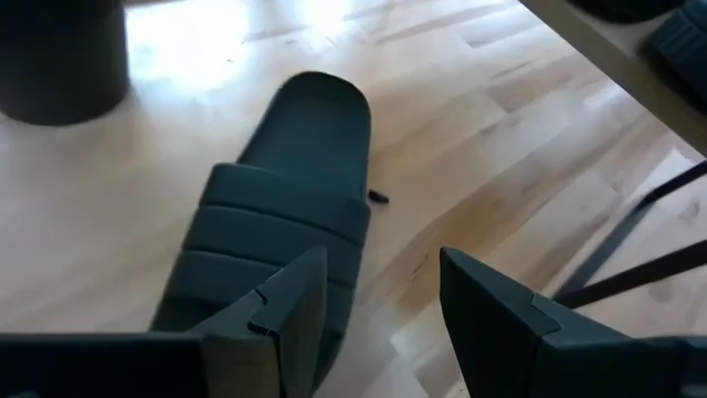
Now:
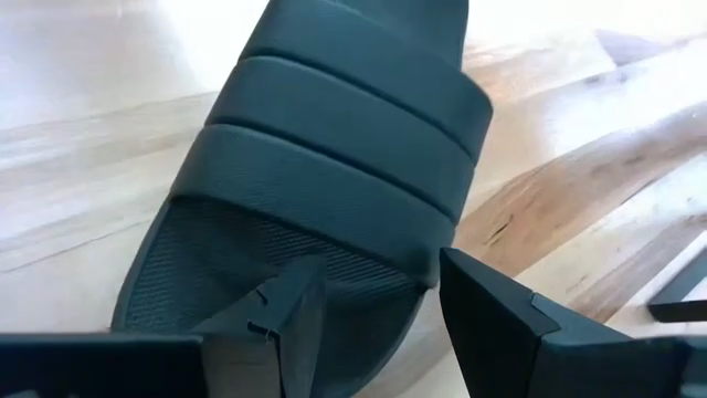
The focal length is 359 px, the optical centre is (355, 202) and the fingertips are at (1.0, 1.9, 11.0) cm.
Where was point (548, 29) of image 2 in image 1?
[444, 99]
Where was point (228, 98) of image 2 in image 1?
[192, 234]
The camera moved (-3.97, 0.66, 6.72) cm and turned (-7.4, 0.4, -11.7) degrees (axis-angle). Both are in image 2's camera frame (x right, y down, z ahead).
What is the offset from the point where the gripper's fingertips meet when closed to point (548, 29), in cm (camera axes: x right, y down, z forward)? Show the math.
In image 1: (444, 99)
Lens distortion: small
Corrected for the turn = (444, 99) rotated by (7.4, -0.4, 11.7) degrees = (470, 68)
Parallax in x = 470 - 548 = -78 px
Pixels from centre = 470 - 355 = 115 px
Depth = (focal length × move right - pixels from centre × move ahead) / parallax = (359 × (-3.97) - 115 × 6.72) / (-78) = (-1425.23 - 772.8) / (-78) = -2198.03 / (-78) = 28.2 cm
Right of the camera ≈ 15.3 cm
Down from the camera ≈ -13.8 cm
From the fingertips = (right, down, depth) - fingertips = (15.3, -13.8, 28.2) - (1.0, 1.9, 11.0) = (14.3, -15.7, 17.2) cm
Is that point where the fingertips would close? no
